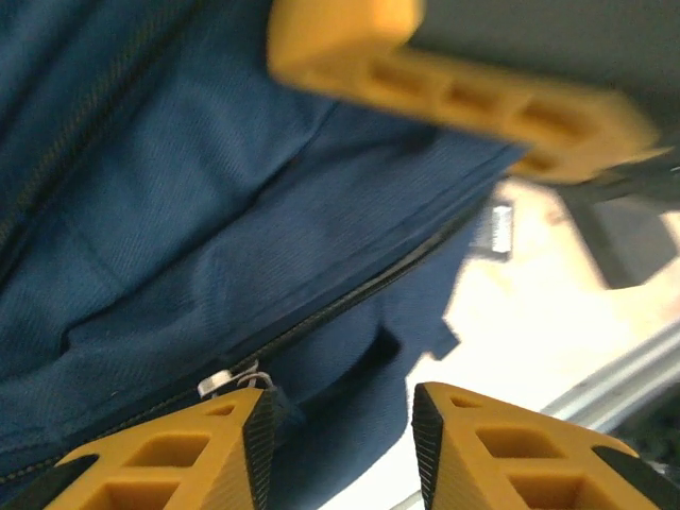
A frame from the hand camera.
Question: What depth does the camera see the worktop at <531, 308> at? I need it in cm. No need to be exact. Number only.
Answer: 32

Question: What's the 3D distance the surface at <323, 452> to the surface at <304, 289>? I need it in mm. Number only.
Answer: 59

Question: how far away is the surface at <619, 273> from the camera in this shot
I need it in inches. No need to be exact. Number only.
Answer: 13

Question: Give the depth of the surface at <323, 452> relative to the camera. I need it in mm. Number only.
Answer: 116

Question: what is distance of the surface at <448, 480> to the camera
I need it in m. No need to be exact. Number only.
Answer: 0.07

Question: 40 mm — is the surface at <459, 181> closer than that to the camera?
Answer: No

